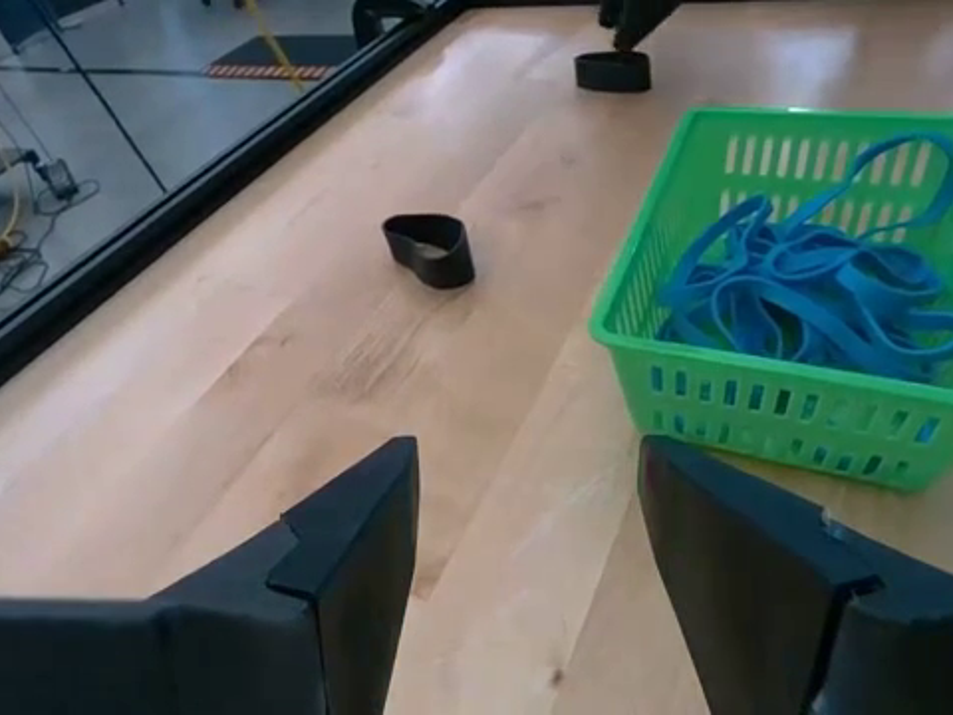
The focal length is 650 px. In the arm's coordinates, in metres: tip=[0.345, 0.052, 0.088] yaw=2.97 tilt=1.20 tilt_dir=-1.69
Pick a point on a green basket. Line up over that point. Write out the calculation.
Green basket: pixel (868, 428)
Going straight down, the gripper lands at: (558, 700)
Offset right in the image ~ 0.091 m
Offset up in the image ~ 0.048 m
Image right, in the arm's axes = (cos(yaw), sin(yaw)) = (cos(2.97), sin(2.97)) = (-0.985, 0.171)
Image up, in the arm's axes = (-sin(yaw), cos(yaw)) = (-0.171, -0.985)
Move = offset right * image right + offset up * image up = 0.091 * (-0.985, 0.171) + 0.048 * (-0.171, -0.985) = (-0.098, -0.032) m
Goal = tip + move = (0.345, 0.052) + (-0.098, -0.032) = (0.247, 0.020) m
Distance to move = sqrt((-0.098)**2 + (-0.032)**2) = 0.103 m
Already lined up (within 0.02 m)? 0.103 >= 0.02, so no
